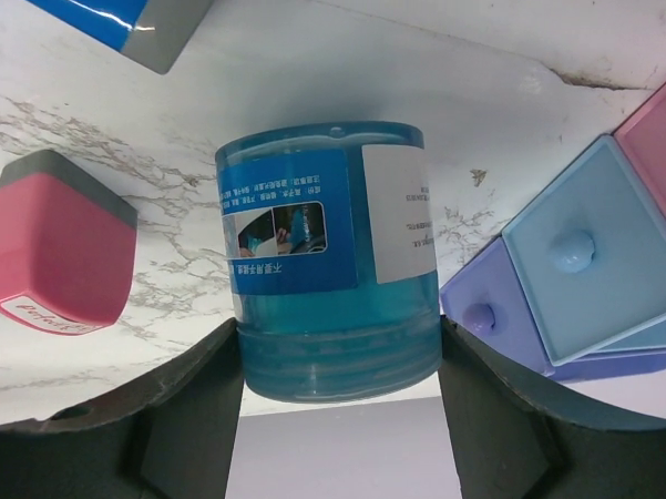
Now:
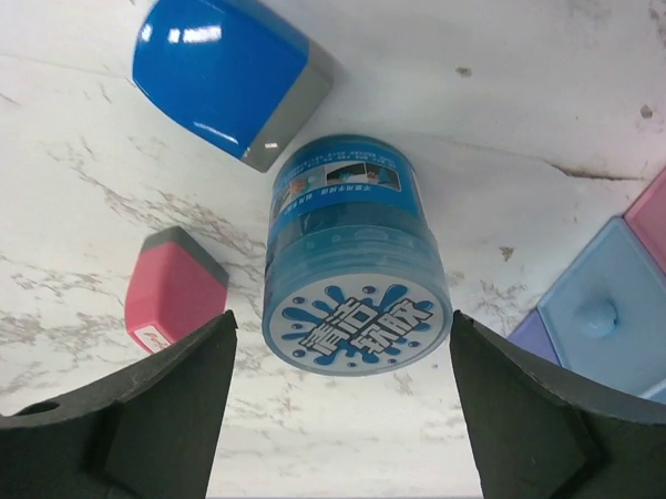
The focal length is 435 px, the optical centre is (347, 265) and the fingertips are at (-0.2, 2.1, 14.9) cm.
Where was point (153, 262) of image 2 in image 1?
[17, 202]
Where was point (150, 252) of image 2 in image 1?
[11, 187]
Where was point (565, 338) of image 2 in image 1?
[532, 270]
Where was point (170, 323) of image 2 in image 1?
[53, 289]
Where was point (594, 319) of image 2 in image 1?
[570, 253]
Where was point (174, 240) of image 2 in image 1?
[47, 169]
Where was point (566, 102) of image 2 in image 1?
out of view
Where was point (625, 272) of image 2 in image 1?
[610, 200]
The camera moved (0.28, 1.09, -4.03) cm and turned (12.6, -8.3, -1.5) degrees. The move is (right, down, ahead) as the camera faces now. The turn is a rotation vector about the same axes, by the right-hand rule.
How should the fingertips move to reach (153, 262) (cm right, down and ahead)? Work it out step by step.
Same point in image 1: (17, 202)
Lens distortion: small
Corrected for the turn = (17, 202) rotated by (-12.6, 8.3, 1.5) degrees = (110, 293)
Disparity in x = 110 − 153 = -43 px
Pixels from centre = 110 − 347 = -237 px
Depth = (focal length × move right − pixels from centre × move ahead) / disparity = (435 × 0.28 − (-237) × (-4.03)) / (-43) = (121.8 − 955.11) / (-43) = -833.31 / (-43) = 19.4 cm
Right of the camera = (x − centre x) × depth / focal length = (153 − 347) × 19.4 / 435 = -8.7 cm
Down from the camera = (y − centre y) × depth / focal length = (262 − 265) × 19.4 / 435 = -0.1 cm
Offset = (right, down, depth) − fingertips = (-8.7, -0.1, 19.4) − (-0.2, 2.1, 14.9) = (-8.5, -2.2, 4.5) cm
Between the fingers? no
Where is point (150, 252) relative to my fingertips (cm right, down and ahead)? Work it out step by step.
Same point in image 1: (11, 187)
Lens distortion: small
Corrected for the turn = (11, 187) rotated by (-12.6, 8.3, 1.5) degrees = (107, 279)
Disparity in x = 107 − 150 = -43 px
Pixels from centre = 107 − 347 = -240 px
Depth = (focal length × move right − pixels from centre × move ahead) / disparity = (435 × 0.28 − (-240) × (-4.03)) / (-43) = (121.8 − 967.2) / (-43) = -845.4 / (-43) = 19.7 cm
Right of the camera = (x − centre x) × depth / focal length = (150 − 347) × 19.7 / 435 = -8.9 cm
Down from the camera = (y − centre y) × depth / focal length = (252 − 265) × 19.7 / 435 = -0.6 cm
Offset = (right, down, depth) − fingertips = (-8.9, -0.6, 19.7) − (-0.2, 2.1, 14.9) = (-8.7, -2.7, 4.8) cm
Between the fingers? no
